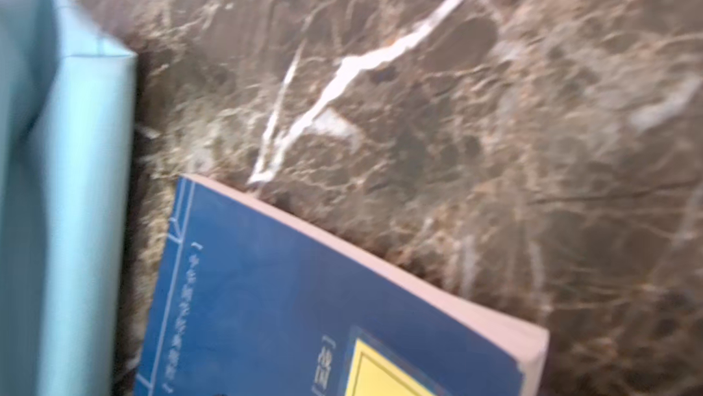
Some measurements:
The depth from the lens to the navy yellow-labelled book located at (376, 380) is 10 centimetres.
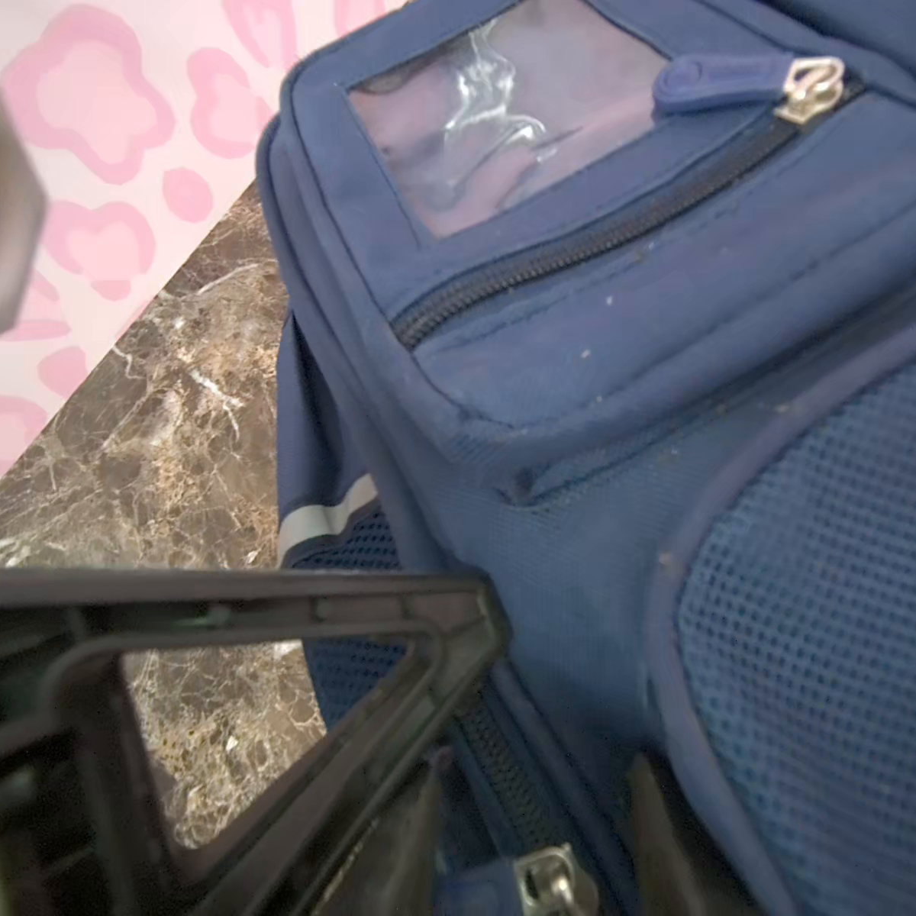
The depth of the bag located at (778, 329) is 9 centimetres.
